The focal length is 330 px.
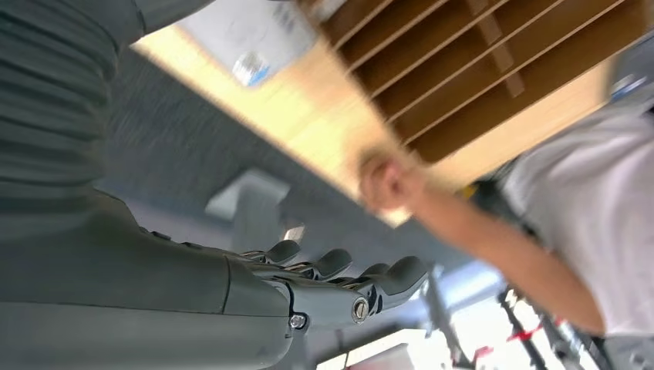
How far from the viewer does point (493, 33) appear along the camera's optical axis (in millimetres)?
255

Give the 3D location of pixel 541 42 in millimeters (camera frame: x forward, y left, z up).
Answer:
(256, -168, 114)

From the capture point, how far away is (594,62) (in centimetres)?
26.2

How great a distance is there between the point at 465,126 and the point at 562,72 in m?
0.09

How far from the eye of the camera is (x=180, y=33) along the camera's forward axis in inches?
11.53

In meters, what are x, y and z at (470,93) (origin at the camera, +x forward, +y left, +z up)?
(0.281, -0.123, 0.082)

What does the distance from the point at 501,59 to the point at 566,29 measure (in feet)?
0.15

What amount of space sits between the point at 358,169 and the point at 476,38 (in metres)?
0.28

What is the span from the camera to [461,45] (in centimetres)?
27.2

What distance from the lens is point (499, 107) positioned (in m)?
0.30

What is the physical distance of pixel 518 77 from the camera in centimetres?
29.0

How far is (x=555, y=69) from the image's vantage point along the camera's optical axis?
27.6cm

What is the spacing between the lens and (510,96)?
0.958ft

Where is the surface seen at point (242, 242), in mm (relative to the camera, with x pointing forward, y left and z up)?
(1425, 357, -228)

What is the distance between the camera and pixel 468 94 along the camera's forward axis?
28.2 cm
